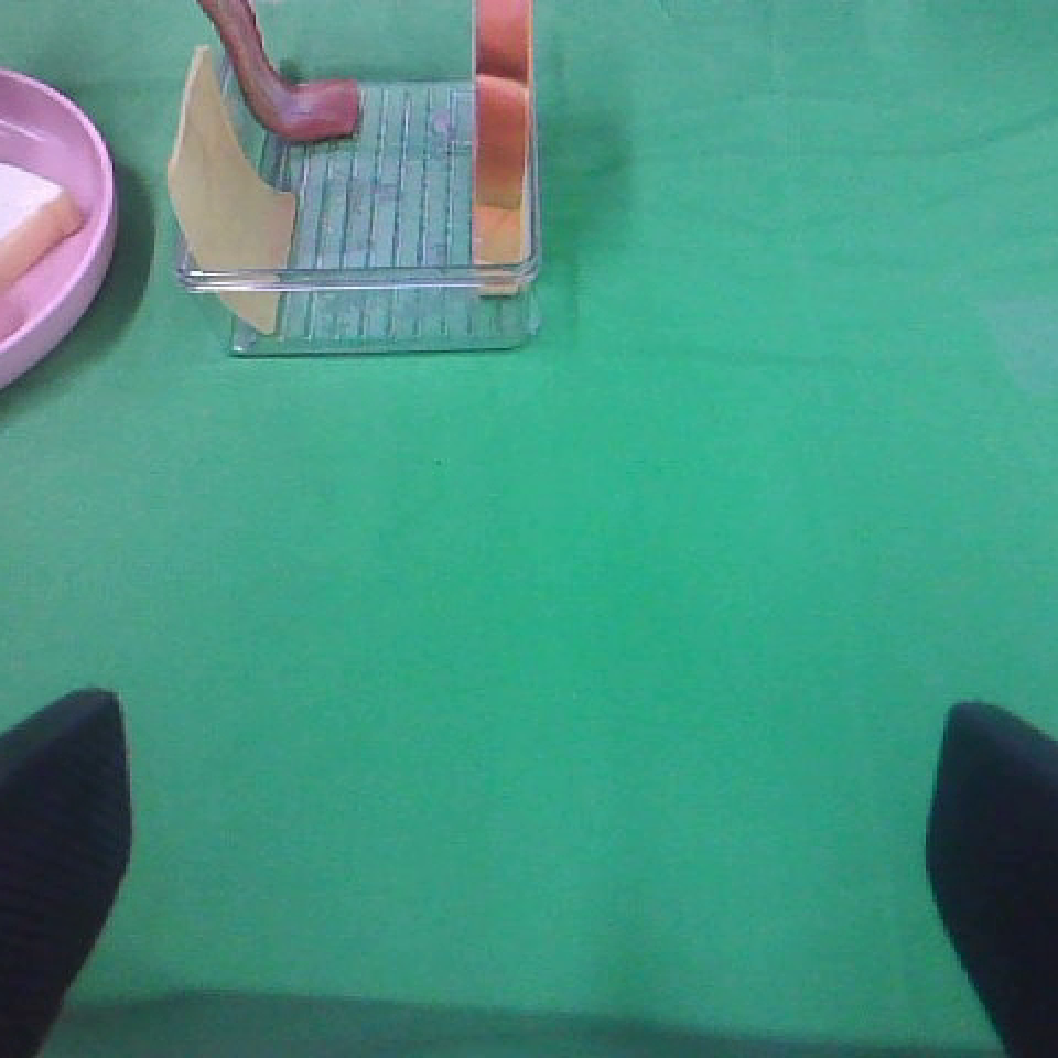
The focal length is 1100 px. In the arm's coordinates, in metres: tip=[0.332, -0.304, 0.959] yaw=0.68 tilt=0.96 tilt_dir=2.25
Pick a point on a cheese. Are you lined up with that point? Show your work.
Cheese: pixel (225, 199)
Going straight down, the gripper lands at: (519, 1055)
Gap right in the picture ~ -0.112 m
Gap up in the picture ~ 0.289 m
Picture right, in the arm's axes = (cos(yaw), sin(yaw)) = (cos(0.68), sin(0.68)) = (0.778, 0.629)
Picture up, in the arm's axes = (-sin(yaw), cos(yaw)) = (-0.629, 0.778)
Move = gap right * picture right + gap up * picture up = -0.112 * (0.778, 0.629) + 0.289 * (-0.629, 0.778) = (-0.269, 0.154) m
New position = tip + move = (0.332, -0.304) + (-0.269, 0.154) = (0.063, -0.150) m
Length of the move = sqrt((-0.269)**2 + 0.154**2) = 0.310 m
Lined up (within 0.02 m)? 0.310 >= 0.02, so no
